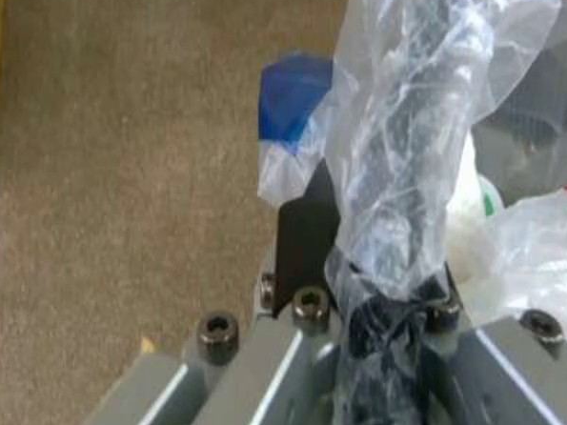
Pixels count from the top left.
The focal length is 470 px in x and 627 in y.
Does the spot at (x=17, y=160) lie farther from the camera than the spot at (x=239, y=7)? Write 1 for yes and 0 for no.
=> 0
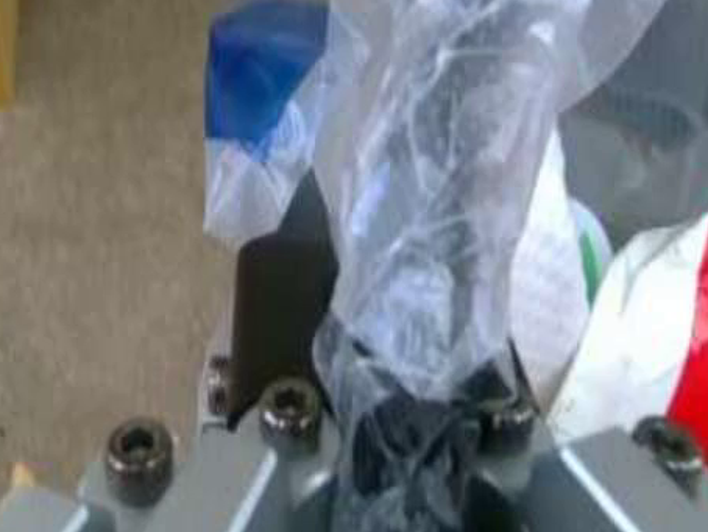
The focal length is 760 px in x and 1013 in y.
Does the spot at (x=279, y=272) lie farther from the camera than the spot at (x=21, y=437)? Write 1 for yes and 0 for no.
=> 0
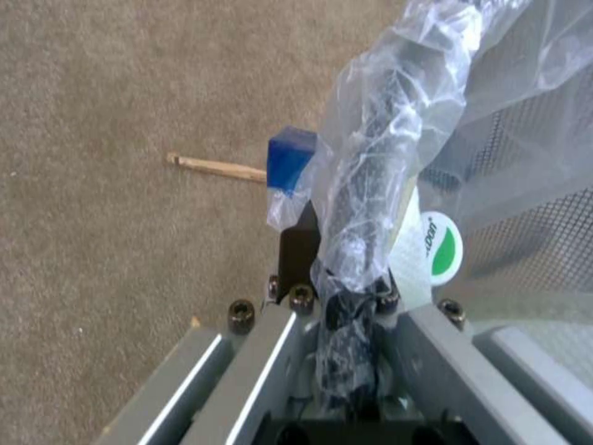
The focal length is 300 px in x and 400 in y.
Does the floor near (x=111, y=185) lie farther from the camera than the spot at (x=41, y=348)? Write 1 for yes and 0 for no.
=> 1
